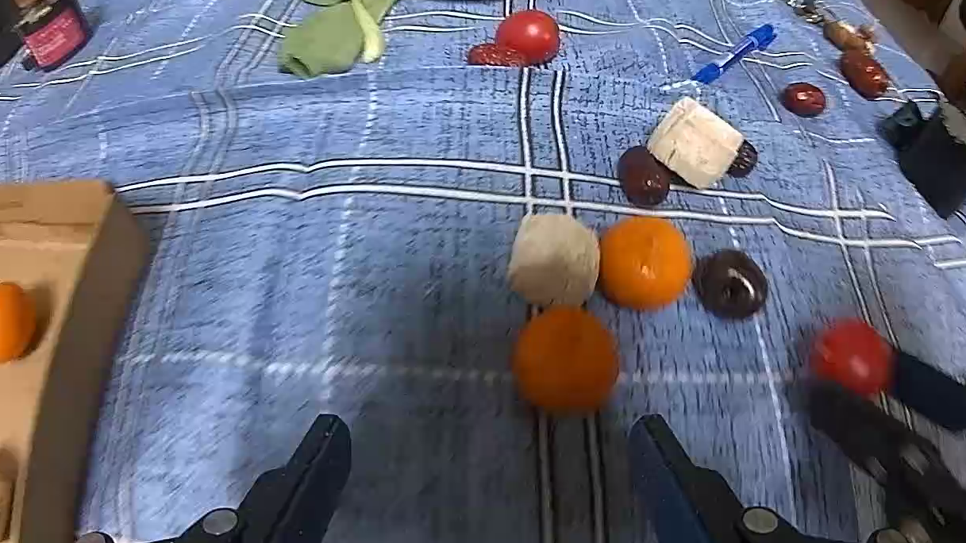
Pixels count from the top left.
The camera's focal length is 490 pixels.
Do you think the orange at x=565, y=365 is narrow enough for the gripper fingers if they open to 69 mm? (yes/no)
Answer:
Yes.
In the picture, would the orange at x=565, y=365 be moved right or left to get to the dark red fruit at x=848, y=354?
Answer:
right
